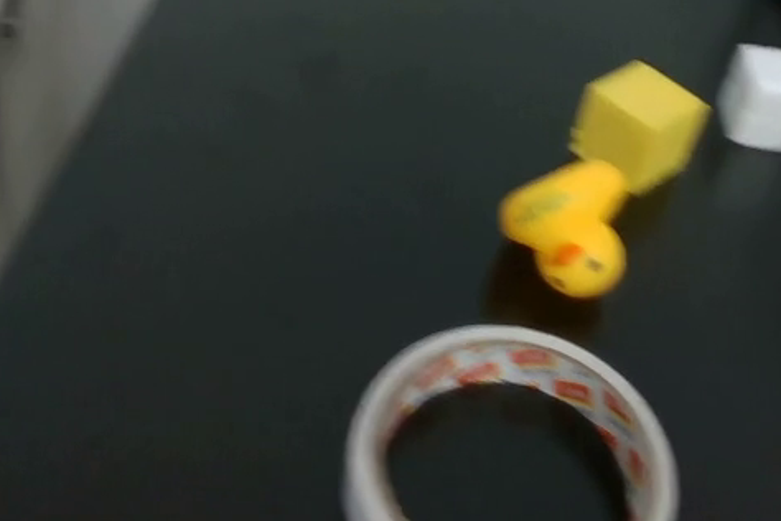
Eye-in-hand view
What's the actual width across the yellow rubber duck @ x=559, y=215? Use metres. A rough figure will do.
Approximately 0.04 m.
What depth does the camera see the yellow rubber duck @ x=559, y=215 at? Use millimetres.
374 mm.
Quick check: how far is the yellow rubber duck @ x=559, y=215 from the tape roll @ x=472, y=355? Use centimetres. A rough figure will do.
Roughly 7 cm.
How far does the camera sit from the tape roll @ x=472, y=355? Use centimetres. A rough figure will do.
It's 33 cm away.
